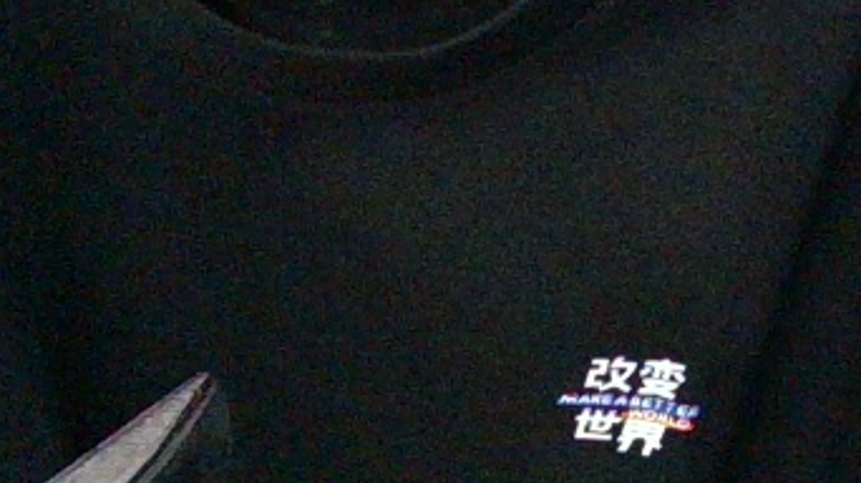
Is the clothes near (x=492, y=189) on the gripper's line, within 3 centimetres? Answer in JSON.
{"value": false}
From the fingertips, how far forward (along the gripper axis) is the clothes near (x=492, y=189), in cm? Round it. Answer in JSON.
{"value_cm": 19}
